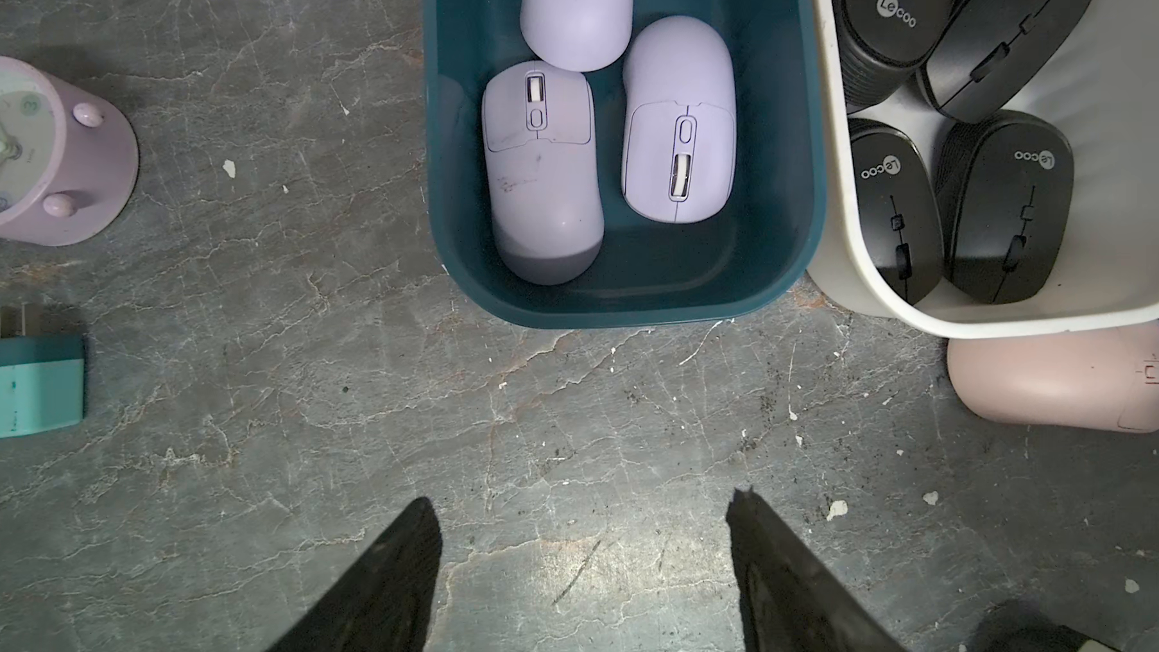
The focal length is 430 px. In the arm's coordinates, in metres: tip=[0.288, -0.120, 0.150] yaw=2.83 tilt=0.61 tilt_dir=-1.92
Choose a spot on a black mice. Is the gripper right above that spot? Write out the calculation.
Black mice: at (1011, 203)
Going straight down, the gripper lands at: (580, 424)
Gap right in the image ≈ 0.215 m
Gap up in the image ≈ 0.104 m
Image right, in the arm's axes = (cos(yaw), sin(yaw)) = (cos(2.83), sin(2.83)) = (-0.952, 0.307)
Image up, in the arm's axes = (-sin(yaw), cos(yaw)) = (-0.307, -0.952)
Move = gap right * image right + gap up * image up = 0.215 * (-0.952, 0.307) + 0.104 * (-0.307, -0.952) = (-0.237, -0.033) m
Goal = tip + move = (0.288, -0.120) + (-0.237, -0.033) = (0.051, -0.153) m
Length of the move = sqrt((-0.237)^2 + (-0.033)^2) = 0.239 m
Lined up (within 0.02 m)? 0.239 >= 0.02, so no
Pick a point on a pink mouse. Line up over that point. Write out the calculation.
Pink mouse: at (1065, 382)
Going straight down, the gripper lands at: (580, 424)
Gap right in the image ≈ 0.229 m
Gap up in the image ≈ 0.021 m
Image right, in the arm's axes = (cos(yaw), sin(yaw)) = (cos(2.83), sin(2.83)) = (-0.952, 0.307)
Image up, in the arm's axes = (-sin(yaw), cos(yaw)) = (-0.307, -0.952)
Move = gap right * image right + gap up * image up = 0.229 * (-0.952, 0.307) + 0.021 * (-0.307, -0.952) = (-0.224, 0.050) m
Goal = tip + move = (0.288, -0.120) + (-0.224, 0.050) = (0.064, -0.070) m
Length of the move = sqrt((-0.224)^2 + 0.050^2) = 0.230 m
Already lined up (within 0.02 m)? 0.230 >= 0.02, so no
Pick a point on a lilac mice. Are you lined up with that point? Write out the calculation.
Lilac mice: at (676, 117)
Going straight down, the gripper lands at: (580, 424)
Gap right in the image ≈ 0.046 m
Gap up in the image ≈ 0.141 m
Image right, in the arm's axes = (cos(yaw), sin(yaw)) = (cos(2.83), sin(2.83)) = (-0.952, 0.307)
Image up, in the arm's axes = (-sin(yaw), cos(yaw)) = (-0.307, -0.952)
Move = gap right * image right + gap up * image up = 0.046 * (-0.952, 0.307) + 0.141 * (-0.307, -0.952) = (-0.087, -0.120) m
Goal = tip + move = (0.288, -0.120) + (-0.087, -0.120) = (0.201, -0.240) m
Length of the move = sqrt((-0.087)^2 + (-0.120)^2) = 0.148 m
Lined up (within 0.02 m)? 0.148 >= 0.02, so no
